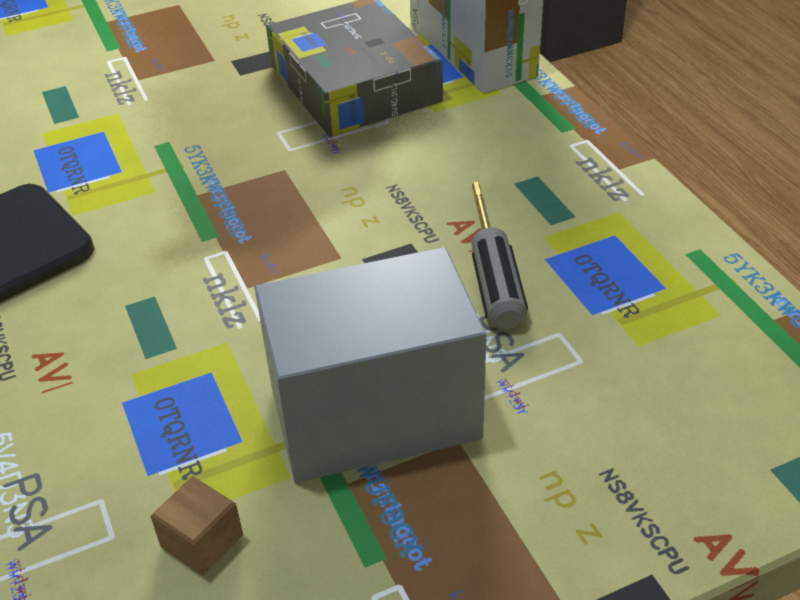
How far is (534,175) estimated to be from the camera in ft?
1.77

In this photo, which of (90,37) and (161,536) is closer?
(161,536)

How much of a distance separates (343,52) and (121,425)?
0.25 meters

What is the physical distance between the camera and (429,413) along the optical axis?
398 mm

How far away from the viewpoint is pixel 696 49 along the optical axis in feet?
7.04

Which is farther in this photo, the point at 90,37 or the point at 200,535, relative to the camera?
the point at 90,37

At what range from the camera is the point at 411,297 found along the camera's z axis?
0.39 metres

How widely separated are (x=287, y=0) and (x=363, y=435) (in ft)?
1.25

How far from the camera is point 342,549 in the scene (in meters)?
0.38

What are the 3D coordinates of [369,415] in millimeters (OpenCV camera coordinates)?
(-11, 42, 390)

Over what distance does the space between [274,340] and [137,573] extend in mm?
96

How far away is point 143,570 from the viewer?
0.38 meters

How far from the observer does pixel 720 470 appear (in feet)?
1.32

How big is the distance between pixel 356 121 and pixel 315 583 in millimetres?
279

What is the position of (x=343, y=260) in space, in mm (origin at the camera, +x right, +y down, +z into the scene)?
(-26, -19, 498)

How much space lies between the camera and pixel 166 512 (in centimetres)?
37.2

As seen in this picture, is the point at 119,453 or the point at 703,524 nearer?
the point at 703,524

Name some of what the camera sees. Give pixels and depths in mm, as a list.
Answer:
- block [373, 362]: 371 mm
- screwdriver [497, 272]: 462 mm
